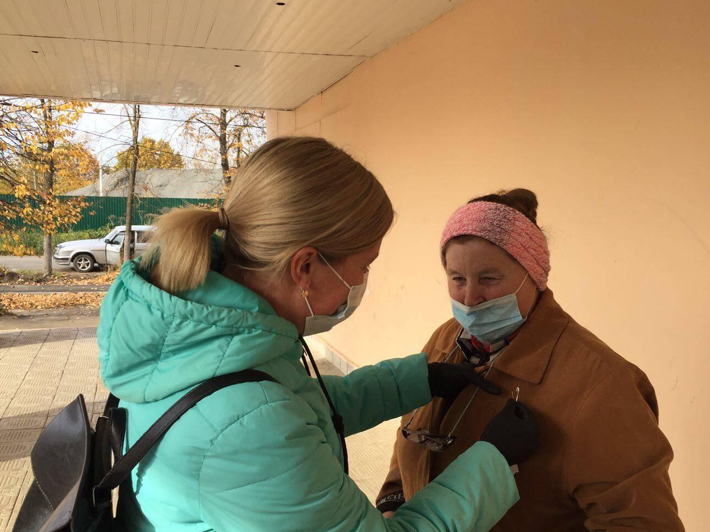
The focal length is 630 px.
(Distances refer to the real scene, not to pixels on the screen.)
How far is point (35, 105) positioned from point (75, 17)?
390 inches

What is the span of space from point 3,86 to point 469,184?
20.4 feet

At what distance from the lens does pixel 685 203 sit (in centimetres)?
249

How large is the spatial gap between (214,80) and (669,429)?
602 centimetres

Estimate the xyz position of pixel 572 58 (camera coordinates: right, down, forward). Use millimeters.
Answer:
(1089, -1039, 3159)

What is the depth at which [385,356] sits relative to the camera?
20.1 ft

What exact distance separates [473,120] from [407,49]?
1.38 metres

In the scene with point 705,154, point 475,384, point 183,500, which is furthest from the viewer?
point 705,154

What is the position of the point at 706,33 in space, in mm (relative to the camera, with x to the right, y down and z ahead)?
(1326, -877, 2373)

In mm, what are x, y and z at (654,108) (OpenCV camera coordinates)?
(1253, -657, 2625)

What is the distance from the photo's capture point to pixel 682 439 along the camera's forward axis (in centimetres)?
256

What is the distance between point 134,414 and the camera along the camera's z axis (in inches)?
45.5

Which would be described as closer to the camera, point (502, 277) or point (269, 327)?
point (269, 327)

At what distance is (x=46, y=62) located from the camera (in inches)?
250

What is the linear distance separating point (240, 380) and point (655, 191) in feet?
7.25

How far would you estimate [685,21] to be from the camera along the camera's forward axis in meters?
2.46

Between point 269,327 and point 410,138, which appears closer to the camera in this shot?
point 269,327

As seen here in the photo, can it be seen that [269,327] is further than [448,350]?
No

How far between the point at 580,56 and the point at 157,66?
469cm

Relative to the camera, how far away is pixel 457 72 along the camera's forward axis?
444cm

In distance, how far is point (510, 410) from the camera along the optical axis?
4.53 ft

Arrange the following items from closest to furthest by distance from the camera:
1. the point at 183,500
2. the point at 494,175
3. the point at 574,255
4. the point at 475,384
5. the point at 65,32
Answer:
the point at 183,500
the point at 475,384
the point at 574,255
the point at 494,175
the point at 65,32

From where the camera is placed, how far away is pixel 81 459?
1.19 meters
